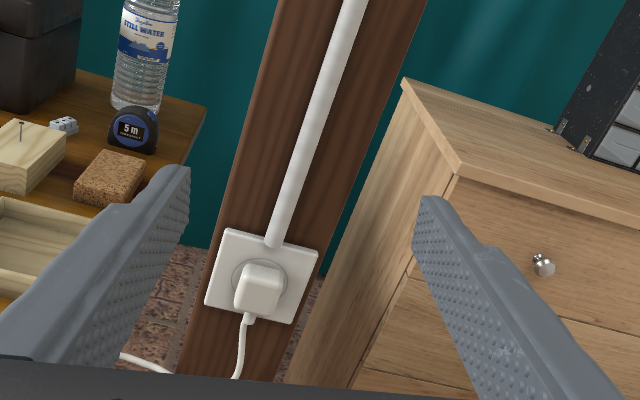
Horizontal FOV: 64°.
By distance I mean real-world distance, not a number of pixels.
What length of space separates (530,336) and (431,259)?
67 mm

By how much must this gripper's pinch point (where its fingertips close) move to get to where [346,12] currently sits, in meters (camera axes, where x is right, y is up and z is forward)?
(0.024, 0.130, 0.141)

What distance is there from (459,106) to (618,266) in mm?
408

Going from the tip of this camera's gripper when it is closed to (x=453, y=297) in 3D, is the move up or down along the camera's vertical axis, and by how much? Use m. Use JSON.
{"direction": "down", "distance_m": 0.026}

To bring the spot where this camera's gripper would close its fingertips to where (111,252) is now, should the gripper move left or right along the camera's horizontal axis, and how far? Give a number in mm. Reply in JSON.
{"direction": "left", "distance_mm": 45}

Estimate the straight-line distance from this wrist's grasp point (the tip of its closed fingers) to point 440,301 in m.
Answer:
0.067

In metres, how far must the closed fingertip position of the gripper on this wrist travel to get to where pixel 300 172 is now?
0.196

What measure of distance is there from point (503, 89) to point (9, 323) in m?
1.740

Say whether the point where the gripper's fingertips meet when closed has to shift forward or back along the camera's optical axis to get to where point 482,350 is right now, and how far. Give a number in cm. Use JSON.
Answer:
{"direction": "back", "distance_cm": 7.5}

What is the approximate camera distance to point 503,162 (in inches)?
30.90

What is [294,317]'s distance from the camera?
0.493 m

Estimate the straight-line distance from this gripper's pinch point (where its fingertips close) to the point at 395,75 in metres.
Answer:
0.212

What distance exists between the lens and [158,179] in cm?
18.1

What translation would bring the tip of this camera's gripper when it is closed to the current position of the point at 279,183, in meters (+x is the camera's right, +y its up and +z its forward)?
(-0.027, 0.017, 0.216)

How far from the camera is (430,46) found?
64.07 inches

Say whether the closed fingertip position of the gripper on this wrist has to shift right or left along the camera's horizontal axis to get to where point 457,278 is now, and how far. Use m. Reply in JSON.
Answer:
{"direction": "right", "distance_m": 0.048}

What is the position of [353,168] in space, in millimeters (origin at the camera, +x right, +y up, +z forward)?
(27, 26, 420)

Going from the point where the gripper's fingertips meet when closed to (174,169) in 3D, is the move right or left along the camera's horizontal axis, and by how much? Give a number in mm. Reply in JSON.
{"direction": "left", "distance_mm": 48}

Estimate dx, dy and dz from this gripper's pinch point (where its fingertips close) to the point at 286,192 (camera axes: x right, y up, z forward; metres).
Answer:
(-0.021, 0.009, 0.204)

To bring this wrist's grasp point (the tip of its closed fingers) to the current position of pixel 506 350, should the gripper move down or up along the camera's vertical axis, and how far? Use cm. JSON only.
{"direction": "down", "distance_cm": 3.2}
